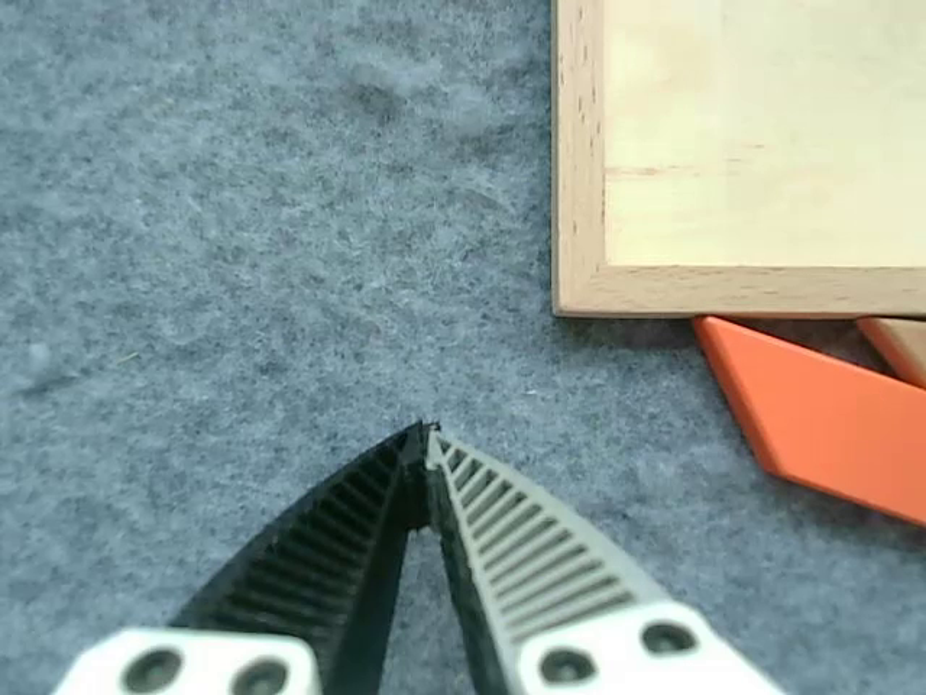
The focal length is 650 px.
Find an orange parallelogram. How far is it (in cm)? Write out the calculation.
Position in the image: (826, 422)
Edges: (790, 480), (832, 358)
Apparent size = √((832 − 790)² + (480 − 358)²) = 129 px
True size ≈ 2.5 cm
Depth = focal length × true size ÷ apparent size = 650 × 2.5 ÷ 129 = 12.6 cm
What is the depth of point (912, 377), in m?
0.130
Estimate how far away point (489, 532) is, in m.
0.096
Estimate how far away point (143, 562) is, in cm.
13.3
